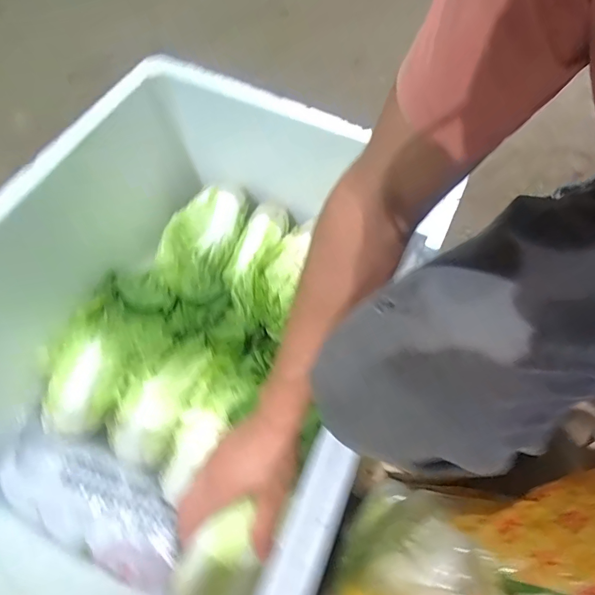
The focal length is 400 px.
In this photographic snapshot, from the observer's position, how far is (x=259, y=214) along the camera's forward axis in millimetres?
606

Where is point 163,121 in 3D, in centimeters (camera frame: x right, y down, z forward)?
(-17.5, -23.1, 54.8)

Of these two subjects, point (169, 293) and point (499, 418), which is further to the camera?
point (169, 293)

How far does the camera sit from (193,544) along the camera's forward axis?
14.82 inches

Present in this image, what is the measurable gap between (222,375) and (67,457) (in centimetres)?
21.5

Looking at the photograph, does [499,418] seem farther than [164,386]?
No

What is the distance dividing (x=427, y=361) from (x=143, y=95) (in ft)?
1.55

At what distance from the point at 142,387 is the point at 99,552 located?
195 millimetres

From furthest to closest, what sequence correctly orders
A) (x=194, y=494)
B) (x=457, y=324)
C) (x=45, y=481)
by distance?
(x=45, y=481)
(x=194, y=494)
(x=457, y=324)

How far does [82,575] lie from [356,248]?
0.44m

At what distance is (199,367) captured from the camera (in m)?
0.55

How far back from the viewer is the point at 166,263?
59.0 cm

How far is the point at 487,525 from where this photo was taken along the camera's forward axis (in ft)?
1.17

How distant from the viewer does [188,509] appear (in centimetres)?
37.3

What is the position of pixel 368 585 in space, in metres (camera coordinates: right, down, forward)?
(0.076, 0.308, 0.403)

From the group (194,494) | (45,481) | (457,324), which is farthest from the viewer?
(45,481)

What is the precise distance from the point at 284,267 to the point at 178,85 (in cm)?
25.7

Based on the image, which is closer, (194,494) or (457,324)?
(457,324)

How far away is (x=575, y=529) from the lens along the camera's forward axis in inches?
13.06

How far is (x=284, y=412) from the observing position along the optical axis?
373 mm

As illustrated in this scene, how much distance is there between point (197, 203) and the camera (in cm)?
61.3

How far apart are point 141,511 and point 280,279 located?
33.6cm

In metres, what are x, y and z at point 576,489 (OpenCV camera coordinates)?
(0.273, 0.188, 0.365)
